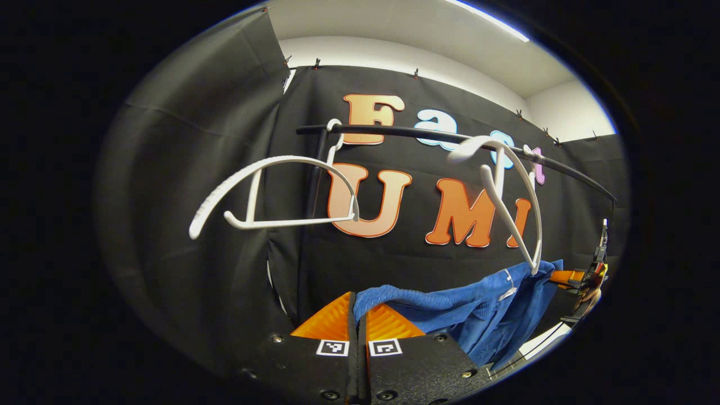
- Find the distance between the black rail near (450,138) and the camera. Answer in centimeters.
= 22.6
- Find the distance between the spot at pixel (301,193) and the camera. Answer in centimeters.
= 74.5
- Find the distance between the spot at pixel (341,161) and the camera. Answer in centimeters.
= 70.0
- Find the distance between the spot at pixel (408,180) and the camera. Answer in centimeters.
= 68.9
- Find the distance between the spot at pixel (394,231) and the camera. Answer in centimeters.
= 70.5
